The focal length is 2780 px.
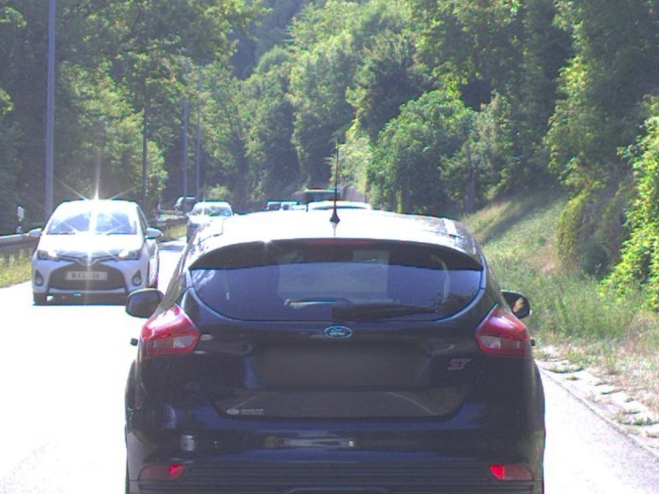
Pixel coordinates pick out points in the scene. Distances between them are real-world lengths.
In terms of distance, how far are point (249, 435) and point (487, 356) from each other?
997 mm

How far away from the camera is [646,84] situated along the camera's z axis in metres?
48.3

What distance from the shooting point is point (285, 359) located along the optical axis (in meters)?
11.1

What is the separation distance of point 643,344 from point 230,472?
1735cm

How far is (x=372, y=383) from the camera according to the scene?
36.5 ft

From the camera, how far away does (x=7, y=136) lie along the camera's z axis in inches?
3052

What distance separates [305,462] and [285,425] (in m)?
0.19

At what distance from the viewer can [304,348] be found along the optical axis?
1107 cm

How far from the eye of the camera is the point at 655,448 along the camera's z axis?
675 inches

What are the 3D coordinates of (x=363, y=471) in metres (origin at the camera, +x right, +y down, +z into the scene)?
(0.14, 0.88, 10.92)

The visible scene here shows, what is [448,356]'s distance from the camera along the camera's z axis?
36.5ft

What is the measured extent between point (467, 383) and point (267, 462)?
0.86m

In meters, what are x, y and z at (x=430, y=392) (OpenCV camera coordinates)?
(0.40, 0.57, 11.05)

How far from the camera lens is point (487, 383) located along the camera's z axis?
11.2 m

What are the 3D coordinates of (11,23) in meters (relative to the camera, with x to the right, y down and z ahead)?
(-8.71, -6.09, 76.36)

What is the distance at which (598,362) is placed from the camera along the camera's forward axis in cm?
2601
